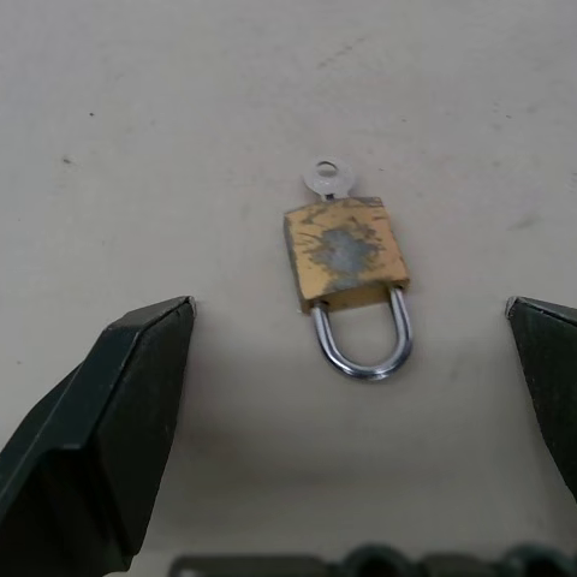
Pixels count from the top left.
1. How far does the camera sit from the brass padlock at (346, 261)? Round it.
Roughly 10 centimeters.
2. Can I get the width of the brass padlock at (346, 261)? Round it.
Roughly 2 centimeters.
